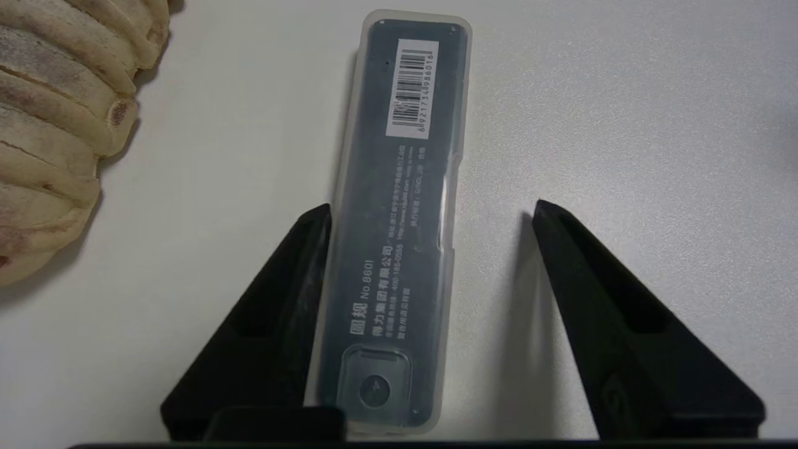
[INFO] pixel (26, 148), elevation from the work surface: 3.0 centimeters.
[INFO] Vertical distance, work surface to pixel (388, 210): 1.6 centimeters.
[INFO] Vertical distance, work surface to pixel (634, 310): 3.7 centimeters.
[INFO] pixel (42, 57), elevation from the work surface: 3.4 centimeters.
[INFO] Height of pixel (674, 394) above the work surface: 5.3 centimeters.
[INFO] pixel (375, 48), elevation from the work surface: 1.6 centimeters.
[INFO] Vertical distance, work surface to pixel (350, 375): 1.6 centimeters.
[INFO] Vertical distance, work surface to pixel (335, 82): 0.0 centimeters.
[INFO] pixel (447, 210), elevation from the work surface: 1.5 centimeters.
